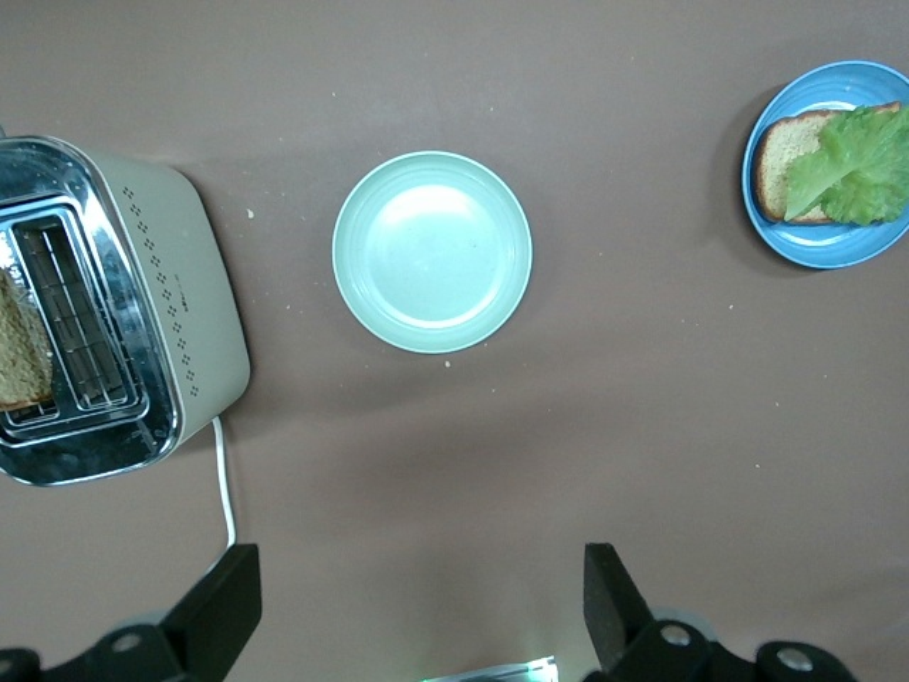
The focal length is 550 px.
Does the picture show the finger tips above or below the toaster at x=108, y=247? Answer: below
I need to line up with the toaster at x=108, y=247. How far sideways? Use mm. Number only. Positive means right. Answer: -237
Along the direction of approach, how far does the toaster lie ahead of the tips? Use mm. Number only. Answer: 230
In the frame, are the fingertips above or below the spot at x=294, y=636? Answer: above
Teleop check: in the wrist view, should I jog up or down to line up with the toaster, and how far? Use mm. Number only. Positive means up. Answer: 112
